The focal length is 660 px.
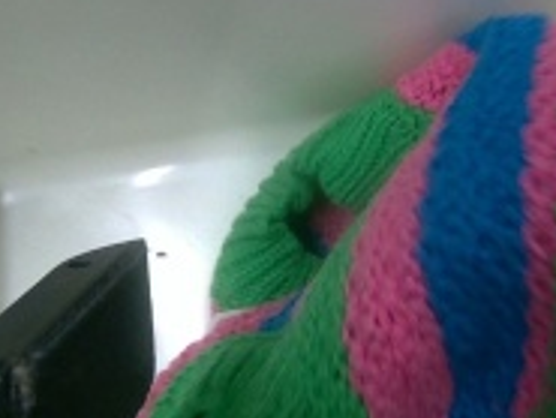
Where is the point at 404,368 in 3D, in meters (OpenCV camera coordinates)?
(0.015, 0.019, 0.076)

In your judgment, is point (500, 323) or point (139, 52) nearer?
point (500, 323)

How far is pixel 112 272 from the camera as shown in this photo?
0.09m

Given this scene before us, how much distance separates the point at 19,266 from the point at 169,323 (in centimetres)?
4.3

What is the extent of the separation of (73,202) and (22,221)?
0.046 ft

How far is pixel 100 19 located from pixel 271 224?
0.05 m

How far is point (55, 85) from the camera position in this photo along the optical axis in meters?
0.15

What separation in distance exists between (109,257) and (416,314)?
0.139 feet

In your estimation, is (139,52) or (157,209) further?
(157,209)

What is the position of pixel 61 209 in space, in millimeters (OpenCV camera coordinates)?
(-55, 0, 176)

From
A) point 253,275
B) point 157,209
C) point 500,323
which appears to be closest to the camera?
point 500,323

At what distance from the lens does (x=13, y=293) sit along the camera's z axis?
0.17m

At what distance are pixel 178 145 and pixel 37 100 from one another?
0.116ft

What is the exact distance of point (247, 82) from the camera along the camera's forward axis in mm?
152

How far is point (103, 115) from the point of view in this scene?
0.16 metres

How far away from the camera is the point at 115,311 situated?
0.09 metres

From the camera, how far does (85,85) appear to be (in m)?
0.15

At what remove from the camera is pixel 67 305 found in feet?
0.26

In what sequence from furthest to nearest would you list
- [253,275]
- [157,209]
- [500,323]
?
1. [157,209]
2. [253,275]
3. [500,323]

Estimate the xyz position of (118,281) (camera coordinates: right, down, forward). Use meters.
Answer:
(-0.020, 0.009, 0.086)

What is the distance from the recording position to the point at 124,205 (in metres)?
0.17

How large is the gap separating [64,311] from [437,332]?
0.141 feet
